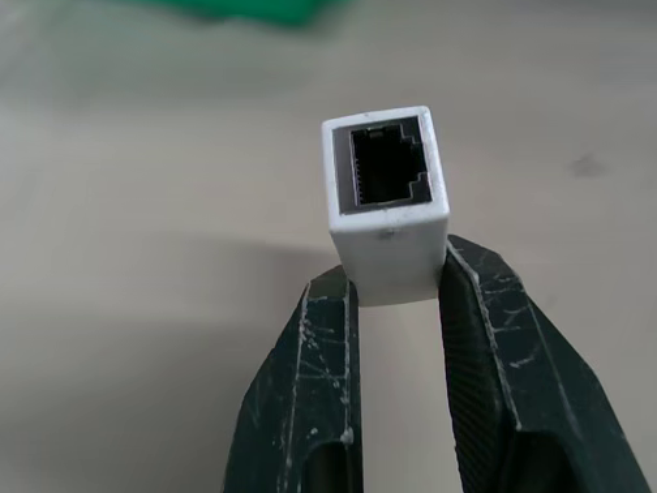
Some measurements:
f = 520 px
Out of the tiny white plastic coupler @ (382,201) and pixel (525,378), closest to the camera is pixel (525,378).
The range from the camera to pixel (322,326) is three inches.
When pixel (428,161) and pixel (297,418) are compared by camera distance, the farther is pixel (428,161).
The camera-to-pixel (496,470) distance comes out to two inches.
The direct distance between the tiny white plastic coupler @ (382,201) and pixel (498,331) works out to one inch.
